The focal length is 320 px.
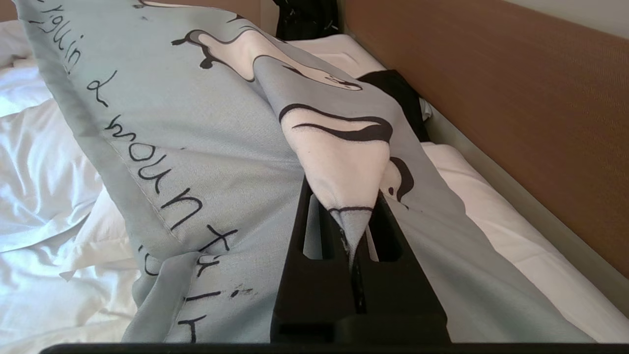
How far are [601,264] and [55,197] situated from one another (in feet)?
3.548

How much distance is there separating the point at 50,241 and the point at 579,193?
1082 mm

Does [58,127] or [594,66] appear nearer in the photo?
[594,66]

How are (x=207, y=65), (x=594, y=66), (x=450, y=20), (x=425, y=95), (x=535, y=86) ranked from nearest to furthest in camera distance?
(x=207, y=65), (x=594, y=66), (x=535, y=86), (x=450, y=20), (x=425, y=95)

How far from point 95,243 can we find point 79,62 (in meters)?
0.548

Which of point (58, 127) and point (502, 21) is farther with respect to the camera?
point (58, 127)

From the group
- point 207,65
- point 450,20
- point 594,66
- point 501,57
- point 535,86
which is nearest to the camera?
point 207,65

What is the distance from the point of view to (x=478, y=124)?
760 millimetres

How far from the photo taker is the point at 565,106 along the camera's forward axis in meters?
0.548

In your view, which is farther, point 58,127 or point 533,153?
point 58,127

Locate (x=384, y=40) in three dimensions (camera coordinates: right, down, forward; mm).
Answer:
(256, -512, 1169)

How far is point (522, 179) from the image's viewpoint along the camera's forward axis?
0.667 metres

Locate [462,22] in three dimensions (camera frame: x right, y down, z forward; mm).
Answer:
(358, -378, 759)

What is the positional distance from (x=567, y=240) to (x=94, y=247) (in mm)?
913

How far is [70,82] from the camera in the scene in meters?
0.178

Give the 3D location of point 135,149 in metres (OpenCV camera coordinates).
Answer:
(-0.085, -0.014, 0.149)

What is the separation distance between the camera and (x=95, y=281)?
24.90 inches

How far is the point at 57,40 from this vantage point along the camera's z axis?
19.7 cm

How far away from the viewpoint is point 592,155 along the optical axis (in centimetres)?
51.7

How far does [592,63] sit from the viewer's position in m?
0.496

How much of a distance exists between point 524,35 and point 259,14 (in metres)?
1.834

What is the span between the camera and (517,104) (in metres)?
0.642

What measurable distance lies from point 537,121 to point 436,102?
13.31 inches
